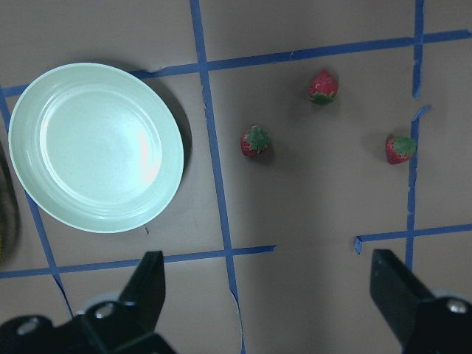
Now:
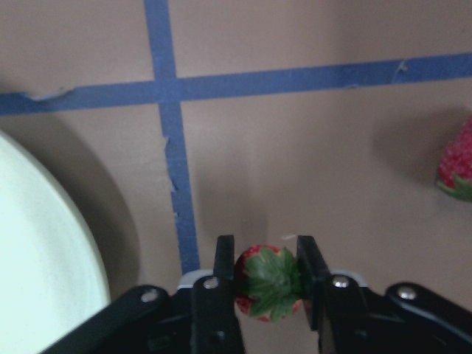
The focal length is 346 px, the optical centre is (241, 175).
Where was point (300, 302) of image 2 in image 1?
on the gripper
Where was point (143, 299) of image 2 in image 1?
on the gripper
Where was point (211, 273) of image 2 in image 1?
on the gripper
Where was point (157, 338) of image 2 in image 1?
on the gripper
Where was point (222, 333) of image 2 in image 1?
on the gripper
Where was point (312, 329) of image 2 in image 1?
on the gripper
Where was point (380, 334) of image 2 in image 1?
on the gripper
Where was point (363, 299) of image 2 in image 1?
on the gripper
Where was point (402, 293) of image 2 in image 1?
on the gripper
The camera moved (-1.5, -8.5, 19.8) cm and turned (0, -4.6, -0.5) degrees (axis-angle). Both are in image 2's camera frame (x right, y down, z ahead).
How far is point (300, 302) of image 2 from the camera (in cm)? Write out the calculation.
Same point in image 1: it moves with the camera, so can't triangulate
Depth by eye ≈ 14.1 cm
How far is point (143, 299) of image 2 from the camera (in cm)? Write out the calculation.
Same point in image 1: it moves with the camera, so can't triangulate
Depth by eye ≈ 10.3 cm
